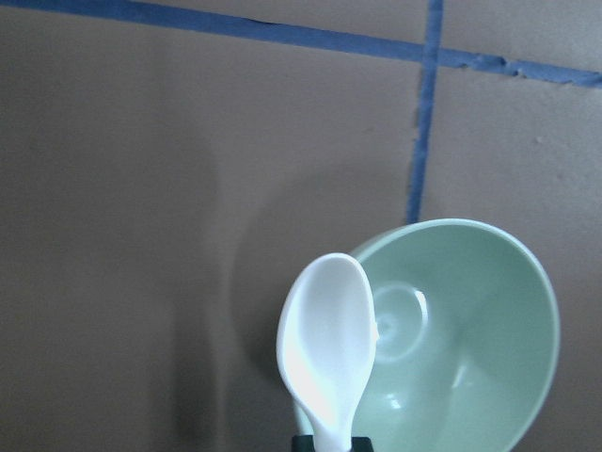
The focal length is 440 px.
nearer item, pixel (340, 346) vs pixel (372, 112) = Pixel (340, 346).
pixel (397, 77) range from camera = 24.4cm.
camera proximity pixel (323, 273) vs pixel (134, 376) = Pixel (323, 273).
